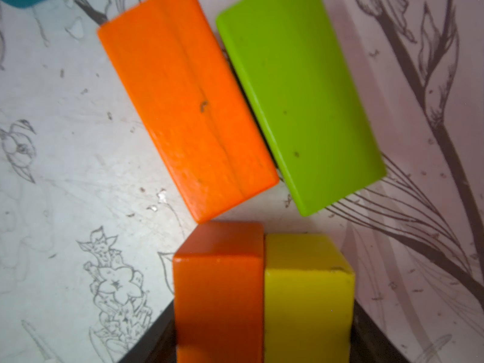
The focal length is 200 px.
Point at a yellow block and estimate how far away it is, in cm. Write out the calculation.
Position in the image: (309, 277)
Edges: (264, 298), (353, 298)
Size in the image = 353 - 264 = 89 px
True size ≈ 2.9 cm
Depth = focal length · true size / size in the image = 200 · 2.9 / 89 = 6.5 cm
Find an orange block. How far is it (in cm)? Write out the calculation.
Position in the image: (159, 43)
Edges: (145, 126), (235, 80)
Size in the image = √((235 - 145)² + (126 - 80)²) = 101 px
True size ≈ 2.9 cm
Depth = focal length · true size / size in the image = 200 · 2.9 / 101 = 5.7 cm
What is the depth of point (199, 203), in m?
0.063
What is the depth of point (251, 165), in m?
0.062
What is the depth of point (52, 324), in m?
0.101
